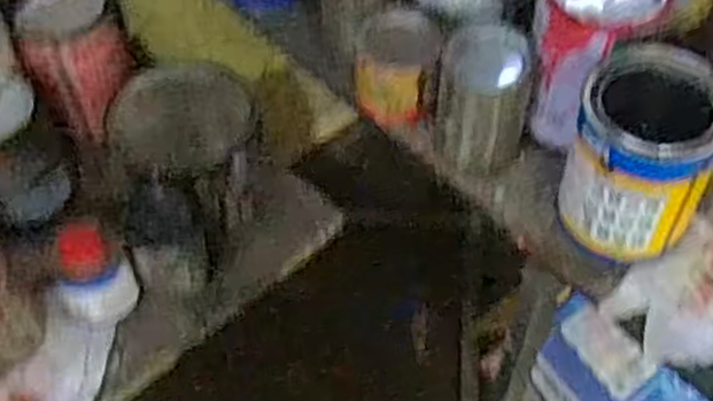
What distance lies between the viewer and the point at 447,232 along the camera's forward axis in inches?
60.99

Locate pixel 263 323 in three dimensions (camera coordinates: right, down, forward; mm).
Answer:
(-161, 216, 1518)

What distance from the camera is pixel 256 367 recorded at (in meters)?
1.497

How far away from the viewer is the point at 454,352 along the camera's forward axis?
1513 millimetres

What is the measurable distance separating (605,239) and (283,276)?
40.0 centimetres

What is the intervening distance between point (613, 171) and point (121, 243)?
48.2 centimetres

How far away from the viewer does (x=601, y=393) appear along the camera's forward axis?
1130 mm

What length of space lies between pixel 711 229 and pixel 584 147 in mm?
141

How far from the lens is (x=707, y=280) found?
63.3cm

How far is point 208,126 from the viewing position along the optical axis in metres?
0.890

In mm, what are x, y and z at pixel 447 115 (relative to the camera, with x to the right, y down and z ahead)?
(74, -68, 706)

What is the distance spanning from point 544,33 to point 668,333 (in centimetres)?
24.4

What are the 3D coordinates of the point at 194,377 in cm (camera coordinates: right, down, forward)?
(-27.2, 30.0, 147.2)

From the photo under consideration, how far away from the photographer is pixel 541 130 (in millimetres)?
713

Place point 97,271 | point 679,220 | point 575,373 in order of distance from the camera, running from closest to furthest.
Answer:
1. point 679,220
2. point 97,271
3. point 575,373

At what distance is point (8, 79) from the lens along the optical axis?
914 millimetres

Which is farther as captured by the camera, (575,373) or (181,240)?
(575,373)

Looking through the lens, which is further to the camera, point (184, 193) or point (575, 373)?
point (575, 373)

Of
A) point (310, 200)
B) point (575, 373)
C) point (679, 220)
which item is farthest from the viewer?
point (575, 373)

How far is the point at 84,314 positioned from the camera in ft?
2.768

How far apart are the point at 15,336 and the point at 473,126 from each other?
0.459 m

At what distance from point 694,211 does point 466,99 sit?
19.8 cm
